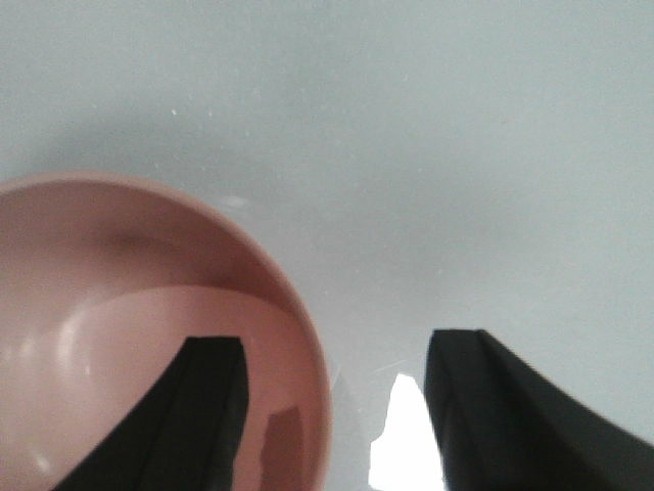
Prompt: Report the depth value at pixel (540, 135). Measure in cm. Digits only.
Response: 18.5

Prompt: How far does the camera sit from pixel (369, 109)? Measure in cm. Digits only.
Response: 18.8

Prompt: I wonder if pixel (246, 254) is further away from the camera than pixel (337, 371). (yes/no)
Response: No.

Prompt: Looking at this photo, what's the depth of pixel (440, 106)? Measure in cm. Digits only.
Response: 18.7

